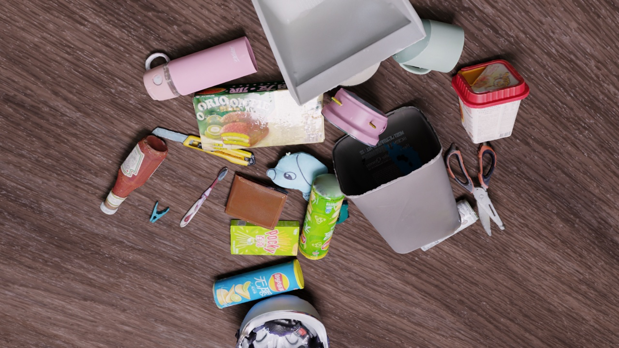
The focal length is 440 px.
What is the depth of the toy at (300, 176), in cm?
93.7
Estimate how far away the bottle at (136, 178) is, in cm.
90.9
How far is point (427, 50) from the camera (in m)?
0.762
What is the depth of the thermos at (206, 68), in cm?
80.0
